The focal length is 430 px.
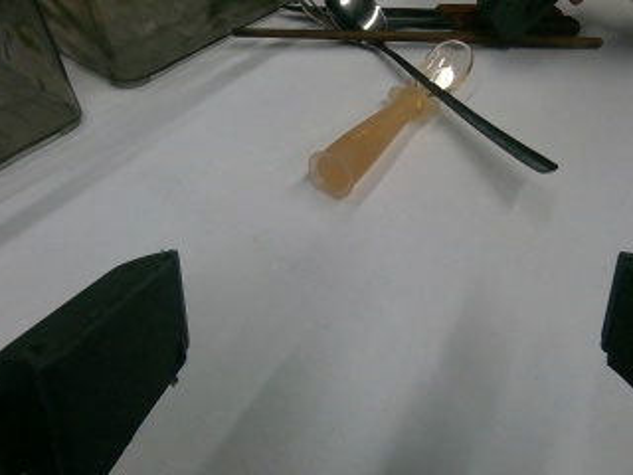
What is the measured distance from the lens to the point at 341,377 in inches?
5.05

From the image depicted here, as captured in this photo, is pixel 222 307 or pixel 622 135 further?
pixel 622 135

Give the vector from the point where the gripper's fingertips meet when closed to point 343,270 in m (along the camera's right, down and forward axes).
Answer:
(-0.010, 0.004, 0.041)

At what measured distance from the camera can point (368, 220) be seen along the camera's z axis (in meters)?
0.17

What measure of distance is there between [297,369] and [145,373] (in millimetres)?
63

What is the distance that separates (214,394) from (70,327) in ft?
0.23

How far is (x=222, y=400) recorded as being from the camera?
0.12 m

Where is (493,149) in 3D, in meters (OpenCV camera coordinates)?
(0.087, -0.043, 0.203)

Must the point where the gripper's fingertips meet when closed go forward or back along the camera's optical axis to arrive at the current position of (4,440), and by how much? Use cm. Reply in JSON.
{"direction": "back", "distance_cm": 5.8}

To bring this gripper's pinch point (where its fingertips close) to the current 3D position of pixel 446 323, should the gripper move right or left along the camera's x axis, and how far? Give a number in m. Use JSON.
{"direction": "right", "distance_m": 0.024}

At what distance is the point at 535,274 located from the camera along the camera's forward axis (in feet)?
0.52

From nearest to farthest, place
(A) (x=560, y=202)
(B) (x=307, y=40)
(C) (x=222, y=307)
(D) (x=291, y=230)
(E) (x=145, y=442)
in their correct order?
(E) (x=145, y=442), (C) (x=222, y=307), (D) (x=291, y=230), (A) (x=560, y=202), (B) (x=307, y=40)

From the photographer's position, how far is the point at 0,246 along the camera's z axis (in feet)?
0.49

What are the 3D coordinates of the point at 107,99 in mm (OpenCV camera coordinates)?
(-94, -62, 203)

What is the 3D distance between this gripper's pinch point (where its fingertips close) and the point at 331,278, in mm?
42

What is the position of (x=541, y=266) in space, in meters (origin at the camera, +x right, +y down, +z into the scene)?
(0.088, 0.011, 0.160)

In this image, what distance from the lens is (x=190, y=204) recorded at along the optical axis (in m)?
0.17

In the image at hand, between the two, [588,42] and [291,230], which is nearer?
[291,230]

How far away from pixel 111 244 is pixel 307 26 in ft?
0.59

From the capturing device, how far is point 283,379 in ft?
0.42

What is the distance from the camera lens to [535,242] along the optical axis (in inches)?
6.59

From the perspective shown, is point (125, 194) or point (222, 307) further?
point (125, 194)

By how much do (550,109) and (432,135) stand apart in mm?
83

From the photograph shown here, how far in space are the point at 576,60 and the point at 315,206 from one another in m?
0.23

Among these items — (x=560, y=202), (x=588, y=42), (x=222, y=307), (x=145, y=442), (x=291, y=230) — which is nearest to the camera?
(x=145, y=442)

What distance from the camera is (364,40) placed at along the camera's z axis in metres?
0.25

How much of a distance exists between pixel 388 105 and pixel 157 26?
112 mm
